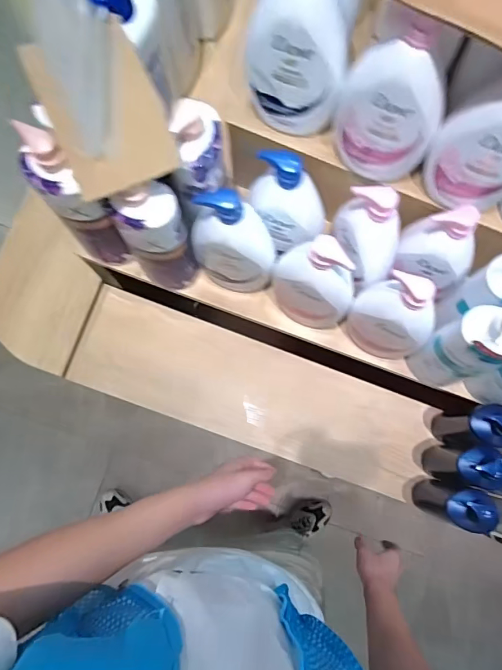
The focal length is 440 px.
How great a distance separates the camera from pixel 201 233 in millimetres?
670

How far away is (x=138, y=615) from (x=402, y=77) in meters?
0.585

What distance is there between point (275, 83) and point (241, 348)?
1.510ft

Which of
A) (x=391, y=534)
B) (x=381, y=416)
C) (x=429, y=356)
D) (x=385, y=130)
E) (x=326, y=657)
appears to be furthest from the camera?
(x=391, y=534)

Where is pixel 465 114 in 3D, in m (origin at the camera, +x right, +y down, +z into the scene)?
(0.252, -0.243, 0.545)

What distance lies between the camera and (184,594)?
372 millimetres

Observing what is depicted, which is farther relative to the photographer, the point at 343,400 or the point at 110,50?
the point at 343,400

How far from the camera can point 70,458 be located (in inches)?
66.50

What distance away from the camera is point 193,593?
0.368 metres

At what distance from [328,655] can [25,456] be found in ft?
5.341

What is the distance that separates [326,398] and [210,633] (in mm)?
603

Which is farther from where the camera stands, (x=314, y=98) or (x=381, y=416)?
(x=381, y=416)

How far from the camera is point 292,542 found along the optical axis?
2.561 ft

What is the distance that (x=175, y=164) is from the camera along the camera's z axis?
1.893 feet

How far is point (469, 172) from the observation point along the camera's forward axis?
57.6 centimetres

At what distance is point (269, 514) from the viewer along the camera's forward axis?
4.635ft

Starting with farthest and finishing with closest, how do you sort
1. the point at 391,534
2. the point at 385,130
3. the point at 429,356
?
the point at 391,534, the point at 429,356, the point at 385,130

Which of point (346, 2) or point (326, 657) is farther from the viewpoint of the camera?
point (346, 2)

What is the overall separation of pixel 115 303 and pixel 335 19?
0.577 meters

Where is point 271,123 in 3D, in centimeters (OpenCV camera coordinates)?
(3.6, -28.2, 69.1)

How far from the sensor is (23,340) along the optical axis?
90.2 centimetres

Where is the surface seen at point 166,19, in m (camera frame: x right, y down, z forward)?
(-0.109, -0.425, 0.737)

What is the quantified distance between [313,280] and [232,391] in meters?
0.376
